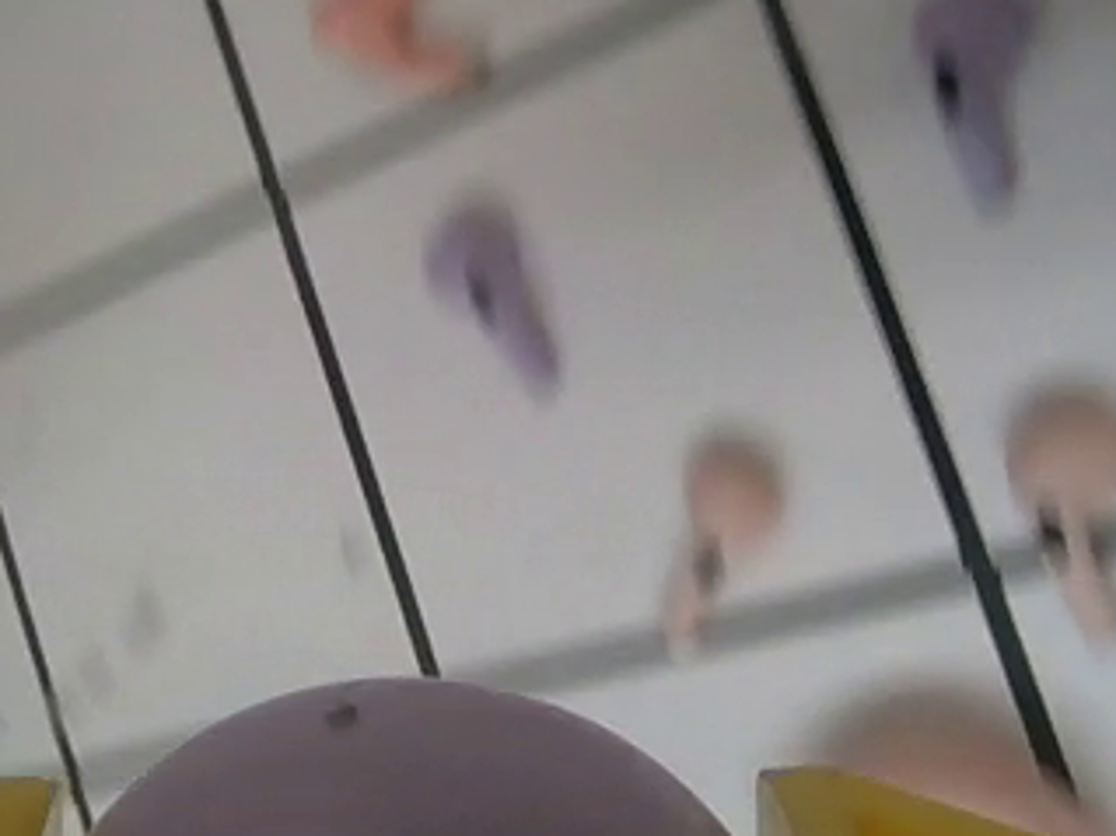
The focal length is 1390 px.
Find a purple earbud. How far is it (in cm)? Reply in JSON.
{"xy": [474, 260], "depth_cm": 24.5}
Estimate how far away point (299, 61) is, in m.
0.263
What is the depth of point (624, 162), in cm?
23.1
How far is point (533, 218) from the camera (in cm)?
24.0
